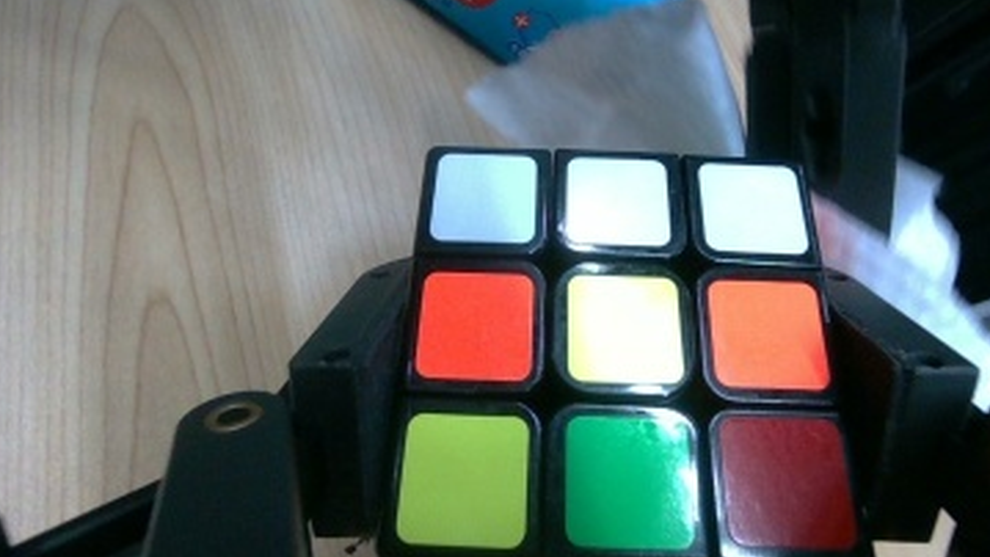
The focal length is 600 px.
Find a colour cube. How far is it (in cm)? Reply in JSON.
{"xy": [619, 359], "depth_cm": 6.9}
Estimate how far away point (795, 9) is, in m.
0.09
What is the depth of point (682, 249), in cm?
7.6
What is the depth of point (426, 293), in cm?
7.5
